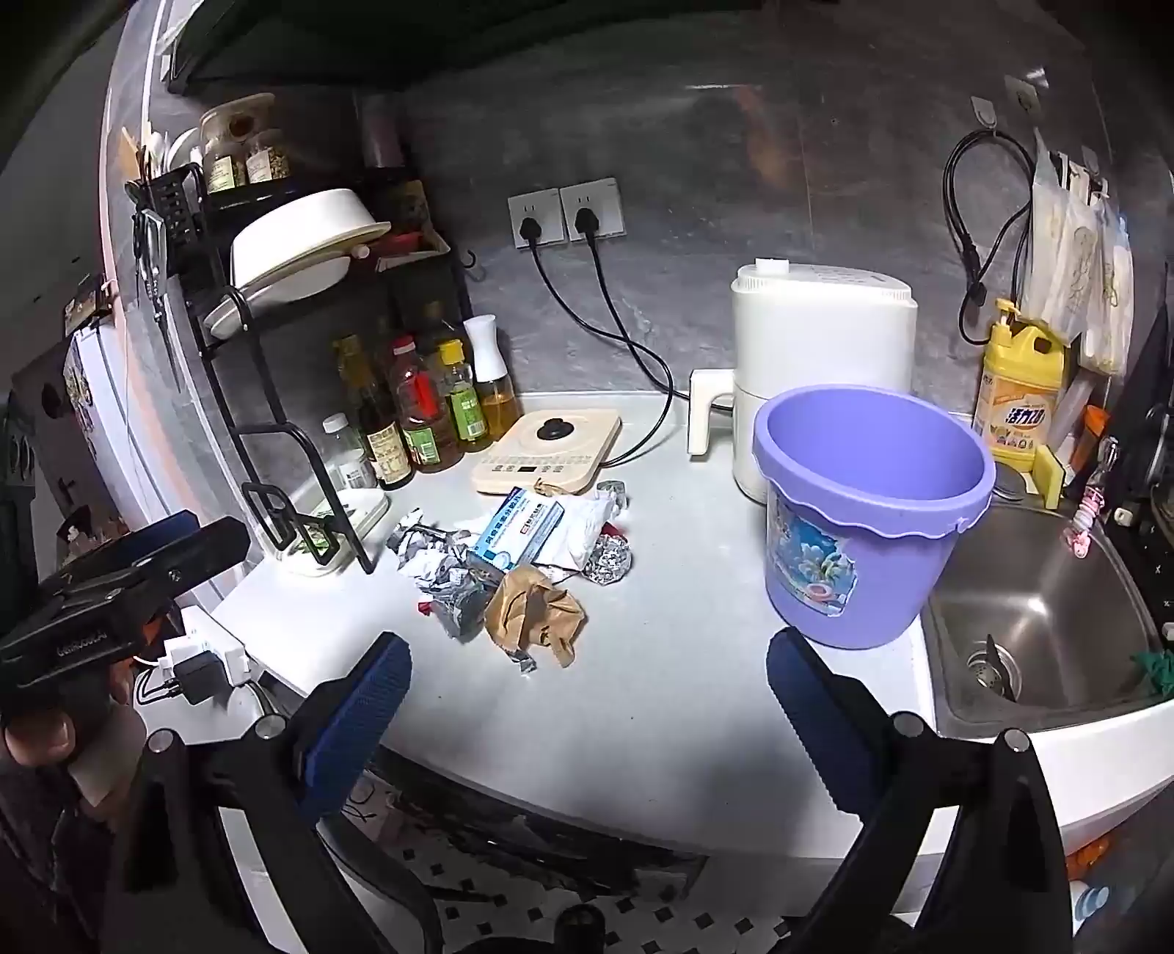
To group a napkin with the purple bucket located at (874, 478), which side of the photo, left or right, should it be placed on? -> Right.
Once the photo is flipped left to right, which side of the frame holds the purple bucket located at (874, 478), right or left? -> Left.
